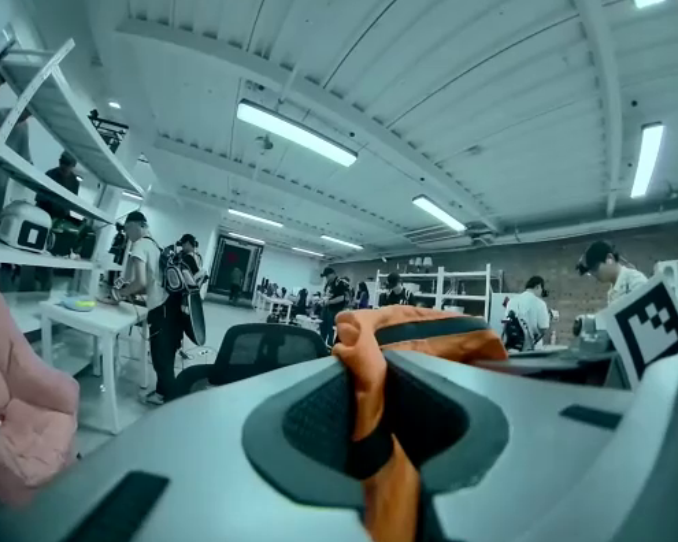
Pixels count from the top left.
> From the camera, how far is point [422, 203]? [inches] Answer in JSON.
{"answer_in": 98.8}
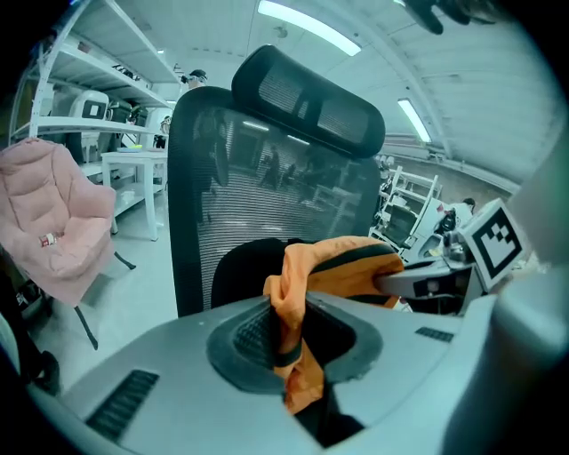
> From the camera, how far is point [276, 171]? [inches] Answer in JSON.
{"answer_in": 10.2}
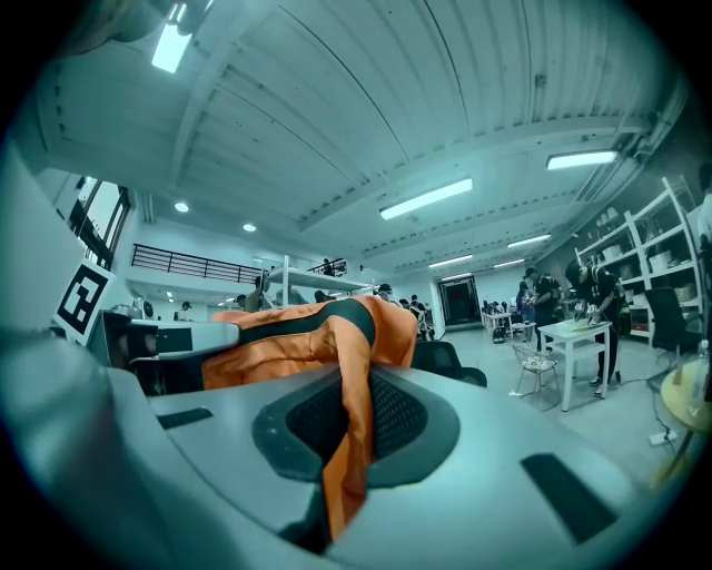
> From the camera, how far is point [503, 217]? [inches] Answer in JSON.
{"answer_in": 102.7}
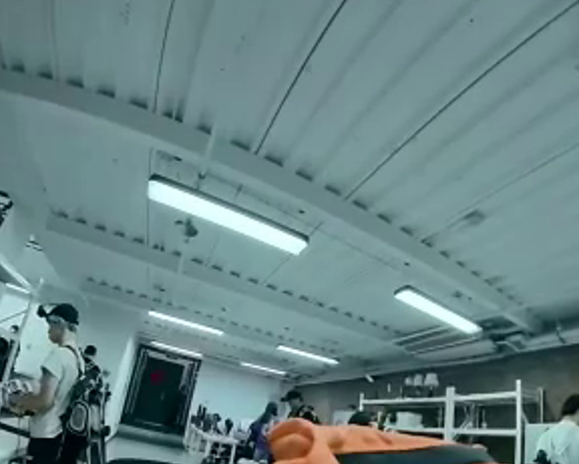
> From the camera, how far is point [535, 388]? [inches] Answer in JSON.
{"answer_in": 107.1}
